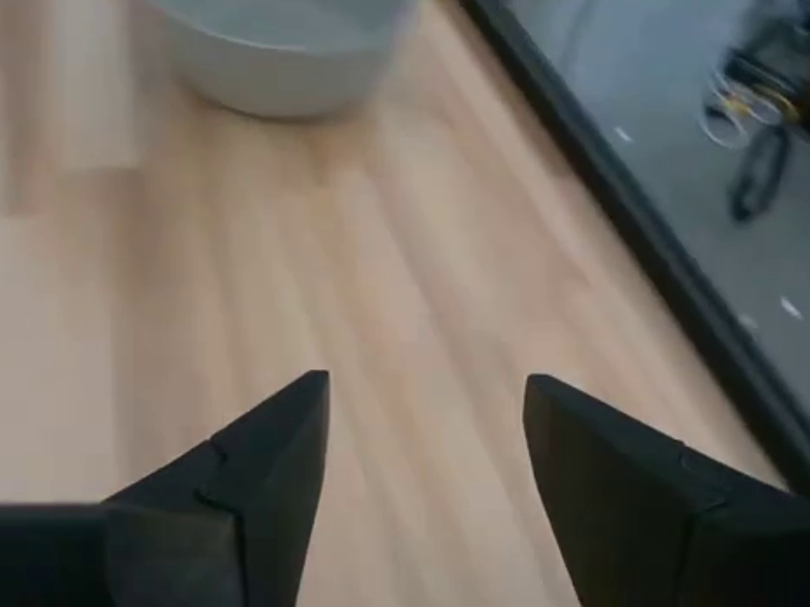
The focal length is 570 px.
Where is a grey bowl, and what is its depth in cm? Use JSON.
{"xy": [309, 51], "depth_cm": 29.0}
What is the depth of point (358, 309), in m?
0.277
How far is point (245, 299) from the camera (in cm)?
26.8
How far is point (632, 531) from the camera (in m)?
0.070
